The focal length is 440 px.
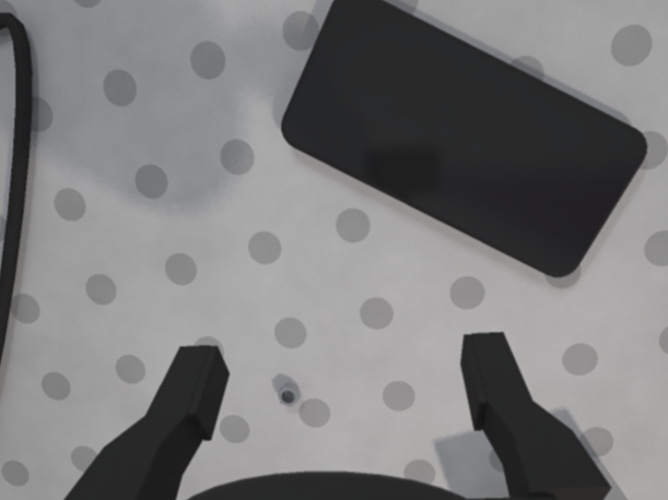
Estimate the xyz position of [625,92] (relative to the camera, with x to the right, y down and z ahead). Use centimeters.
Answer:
(12.3, -6.6, 17.5)

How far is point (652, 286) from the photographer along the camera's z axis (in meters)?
0.186

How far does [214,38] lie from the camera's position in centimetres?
19.8

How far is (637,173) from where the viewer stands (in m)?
0.179

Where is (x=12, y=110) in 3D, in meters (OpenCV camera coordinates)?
(-0.151, -0.066, 0.219)

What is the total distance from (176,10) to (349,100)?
0.088 metres

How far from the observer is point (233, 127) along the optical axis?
0.668 ft

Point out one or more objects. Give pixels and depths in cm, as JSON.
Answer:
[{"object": "nut", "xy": [285, 399], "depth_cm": 22.1}, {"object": "phone", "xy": [460, 134], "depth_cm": 18.1}]

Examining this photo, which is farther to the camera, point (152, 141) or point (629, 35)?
point (152, 141)

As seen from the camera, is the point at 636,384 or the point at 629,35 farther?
the point at 636,384

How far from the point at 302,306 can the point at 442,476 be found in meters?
0.113

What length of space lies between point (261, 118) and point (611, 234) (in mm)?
165

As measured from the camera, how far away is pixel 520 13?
6.95 inches

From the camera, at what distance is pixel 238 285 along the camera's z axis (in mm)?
217

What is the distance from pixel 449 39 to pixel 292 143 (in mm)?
78

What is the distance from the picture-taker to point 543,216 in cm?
18.1

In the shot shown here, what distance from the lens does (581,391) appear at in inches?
7.85
